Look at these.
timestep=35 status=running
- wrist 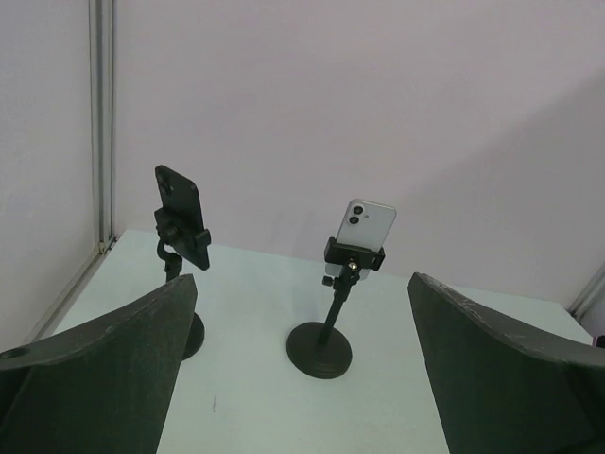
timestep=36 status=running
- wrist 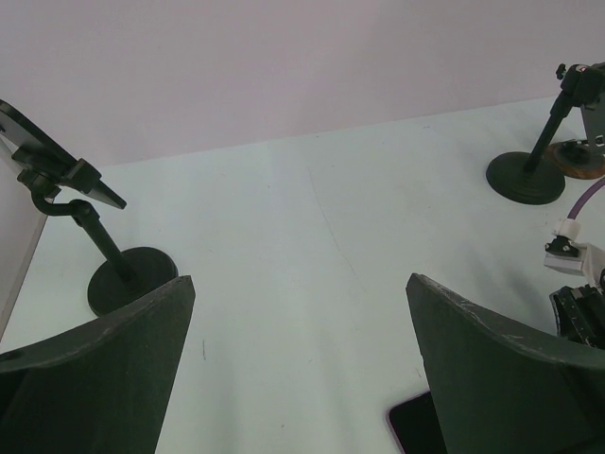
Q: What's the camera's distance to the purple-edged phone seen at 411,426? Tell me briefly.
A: Approximately 13.9 in.
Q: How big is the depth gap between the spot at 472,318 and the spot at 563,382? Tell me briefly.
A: That's about 1.4 in.
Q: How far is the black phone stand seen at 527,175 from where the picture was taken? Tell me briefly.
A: 22.3 in from the camera.
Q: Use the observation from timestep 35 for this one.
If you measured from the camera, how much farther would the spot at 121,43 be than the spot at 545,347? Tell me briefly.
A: By about 21.1 in.
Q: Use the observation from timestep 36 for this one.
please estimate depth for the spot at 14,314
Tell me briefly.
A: I'd say 18.3 in.
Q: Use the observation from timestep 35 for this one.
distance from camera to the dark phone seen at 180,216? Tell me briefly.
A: 18.2 in.
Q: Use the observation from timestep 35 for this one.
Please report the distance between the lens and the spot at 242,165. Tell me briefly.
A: That's 28.7 in.
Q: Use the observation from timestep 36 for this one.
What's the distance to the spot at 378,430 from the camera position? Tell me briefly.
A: Around 14.1 in.
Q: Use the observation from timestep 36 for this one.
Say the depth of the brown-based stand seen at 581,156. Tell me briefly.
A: 23.4 in.
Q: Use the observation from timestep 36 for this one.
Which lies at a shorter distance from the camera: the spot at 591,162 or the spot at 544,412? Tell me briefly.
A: Pretty sure it's the spot at 544,412.
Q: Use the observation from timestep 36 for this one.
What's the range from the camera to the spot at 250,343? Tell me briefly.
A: 16.7 in or so.
